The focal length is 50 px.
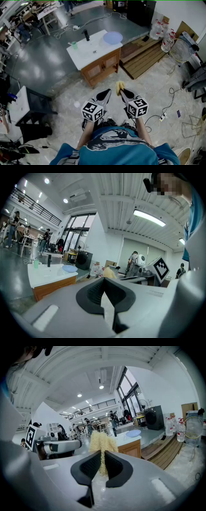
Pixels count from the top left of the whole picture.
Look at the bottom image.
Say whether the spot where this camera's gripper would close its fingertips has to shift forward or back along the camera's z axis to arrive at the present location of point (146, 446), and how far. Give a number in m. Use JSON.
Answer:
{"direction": "forward", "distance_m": 0.822}

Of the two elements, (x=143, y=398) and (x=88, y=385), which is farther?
(x=88, y=385)

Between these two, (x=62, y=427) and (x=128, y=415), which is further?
(x=128, y=415)

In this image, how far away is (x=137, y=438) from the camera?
0.546 metres

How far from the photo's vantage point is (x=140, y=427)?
2.130 meters

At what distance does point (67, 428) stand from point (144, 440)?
18.343 ft

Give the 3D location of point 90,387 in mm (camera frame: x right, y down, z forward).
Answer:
(-1363, -4590, 4662)

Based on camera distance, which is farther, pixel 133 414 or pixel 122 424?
pixel 122 424

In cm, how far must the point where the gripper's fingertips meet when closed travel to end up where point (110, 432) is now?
299.8

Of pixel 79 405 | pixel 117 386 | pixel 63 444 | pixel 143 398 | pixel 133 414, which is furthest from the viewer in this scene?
pixel 79 405

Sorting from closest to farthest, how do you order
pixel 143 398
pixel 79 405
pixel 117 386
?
pixel 143 398 < pixel 117 386 < pixel 79 405

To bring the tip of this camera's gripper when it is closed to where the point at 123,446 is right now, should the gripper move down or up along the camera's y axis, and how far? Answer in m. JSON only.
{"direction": "down", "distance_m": 0.204}

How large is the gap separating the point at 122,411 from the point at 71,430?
243.75 inches

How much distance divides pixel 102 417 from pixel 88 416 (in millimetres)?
2096

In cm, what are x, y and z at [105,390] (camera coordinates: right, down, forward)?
(41.2, -482.7, 559.6)

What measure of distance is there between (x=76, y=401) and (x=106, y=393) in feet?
14.596

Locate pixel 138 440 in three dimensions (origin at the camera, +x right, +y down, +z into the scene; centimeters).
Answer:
(46.7, 17.6, 54.2)

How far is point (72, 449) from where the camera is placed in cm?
9.8

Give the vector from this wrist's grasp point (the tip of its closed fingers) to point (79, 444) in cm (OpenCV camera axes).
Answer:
(-5.1, -1.0, 0.3)

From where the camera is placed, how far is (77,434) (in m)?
5.093

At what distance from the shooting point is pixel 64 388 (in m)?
3.492

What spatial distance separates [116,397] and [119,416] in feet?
7.987

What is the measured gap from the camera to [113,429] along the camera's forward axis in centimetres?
88.3

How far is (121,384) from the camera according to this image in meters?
3.831

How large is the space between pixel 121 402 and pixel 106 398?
2296 millimetres

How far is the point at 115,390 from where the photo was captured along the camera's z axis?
16.840ft

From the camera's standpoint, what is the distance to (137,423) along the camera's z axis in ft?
8.466
